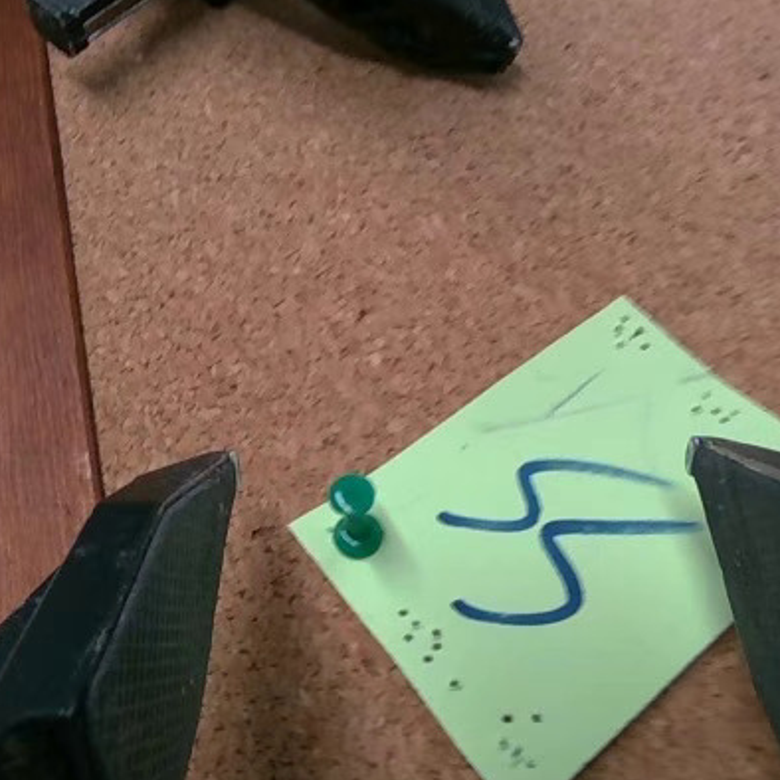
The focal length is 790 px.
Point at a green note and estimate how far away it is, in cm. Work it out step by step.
Pixel: (592, 539)
Endpoints: (487, 390), (698, 658)
Size in pixels = √((698 − 487)² + (658 − 390)²) = 341 px
Actual size ≈ 5.2 cm
Distance = focal length × actual size / size in pixels = 790 × 5.2 / 341 = 12.0 cm
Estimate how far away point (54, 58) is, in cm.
18.5
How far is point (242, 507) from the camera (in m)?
0.122
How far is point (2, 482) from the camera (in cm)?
12.3
